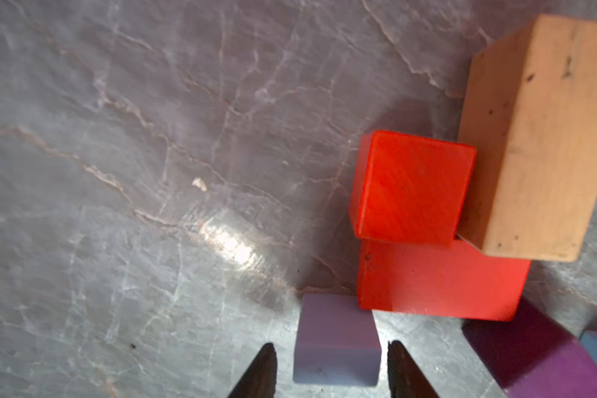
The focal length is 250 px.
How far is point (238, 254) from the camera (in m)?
0.105
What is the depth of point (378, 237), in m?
0.073
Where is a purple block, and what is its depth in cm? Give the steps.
Location: (542, 368)
Edges: (501, 387), (569, 333)
Span in pixels = sqrt((569 - 501)^2 + (387 - 333)^2) = 87 px
Physical span ≈ 2.8 cm
Depth = focal length * physical span / span in pixels = 250 * 2.8 / 87 = 8.0 cm
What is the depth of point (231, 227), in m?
0.102
